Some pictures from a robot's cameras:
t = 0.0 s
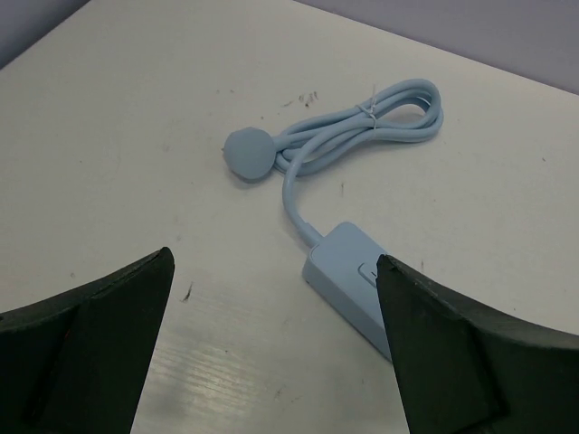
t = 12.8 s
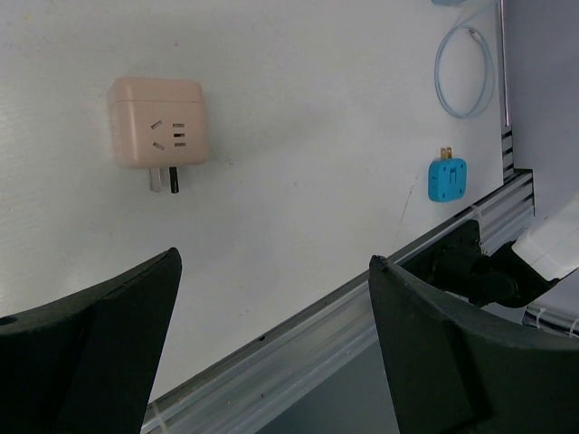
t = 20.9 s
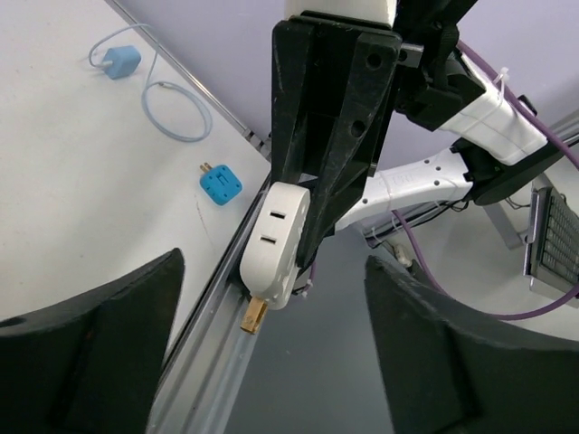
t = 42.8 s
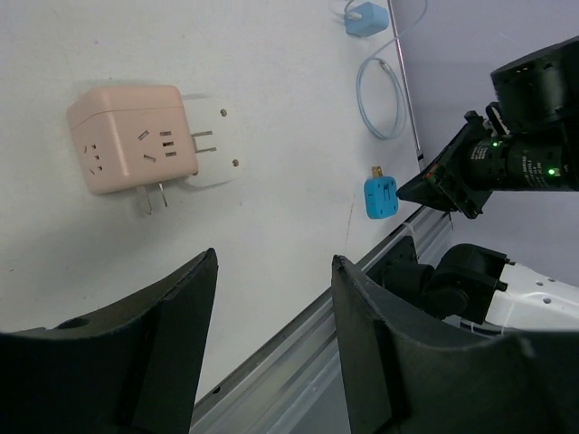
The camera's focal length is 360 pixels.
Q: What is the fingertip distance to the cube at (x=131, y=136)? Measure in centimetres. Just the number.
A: 11.8
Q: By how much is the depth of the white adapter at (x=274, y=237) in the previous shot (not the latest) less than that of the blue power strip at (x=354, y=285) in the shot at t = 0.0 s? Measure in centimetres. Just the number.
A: 5.7
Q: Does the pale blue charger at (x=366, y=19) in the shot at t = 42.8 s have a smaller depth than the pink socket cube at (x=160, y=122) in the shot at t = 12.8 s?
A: No.
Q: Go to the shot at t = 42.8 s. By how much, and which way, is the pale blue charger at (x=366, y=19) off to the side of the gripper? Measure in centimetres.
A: right by 10.0
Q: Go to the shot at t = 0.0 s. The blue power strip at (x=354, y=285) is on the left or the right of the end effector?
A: right
